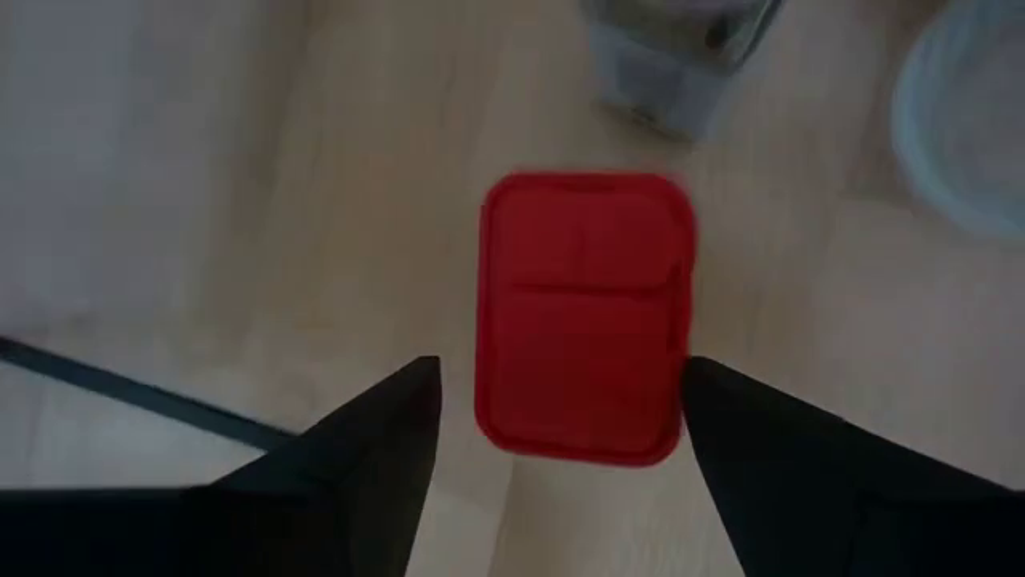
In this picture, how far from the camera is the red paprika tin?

Estimated at 11.3 centimetres.

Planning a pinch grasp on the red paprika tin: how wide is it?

It's about 4.7 centimetres across.

